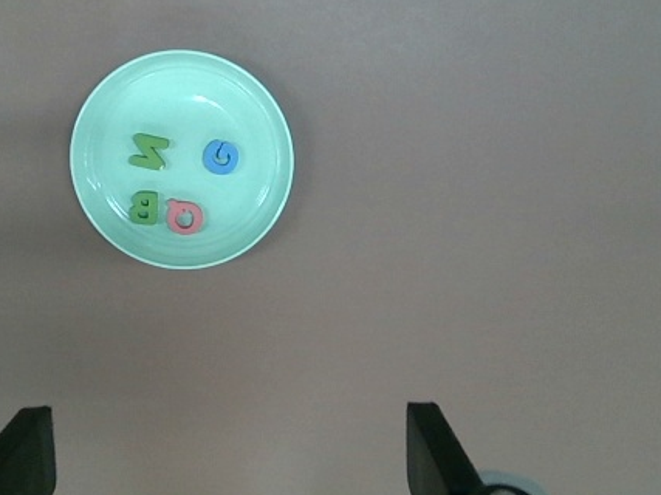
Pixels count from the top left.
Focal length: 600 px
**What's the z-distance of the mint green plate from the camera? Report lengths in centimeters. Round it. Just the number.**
55

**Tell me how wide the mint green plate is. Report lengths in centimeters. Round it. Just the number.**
20

